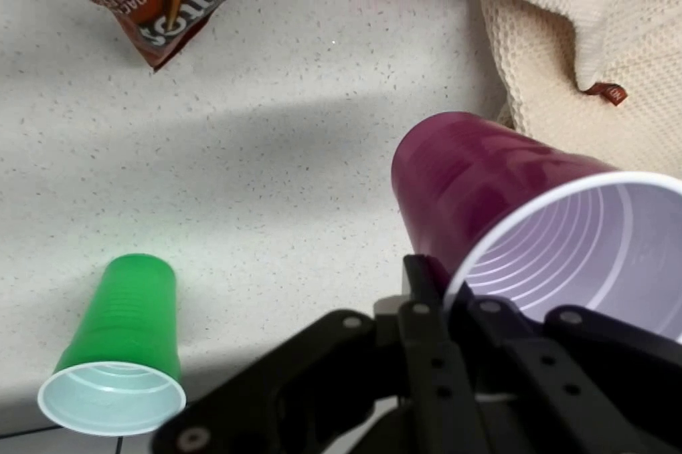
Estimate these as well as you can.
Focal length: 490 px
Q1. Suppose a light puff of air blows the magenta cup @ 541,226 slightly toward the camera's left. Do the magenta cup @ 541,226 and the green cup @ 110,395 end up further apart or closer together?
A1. closer together

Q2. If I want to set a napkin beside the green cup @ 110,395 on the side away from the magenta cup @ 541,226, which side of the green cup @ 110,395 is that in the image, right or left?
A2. left

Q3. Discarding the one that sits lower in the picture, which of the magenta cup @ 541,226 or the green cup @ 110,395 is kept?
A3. the magenta cup

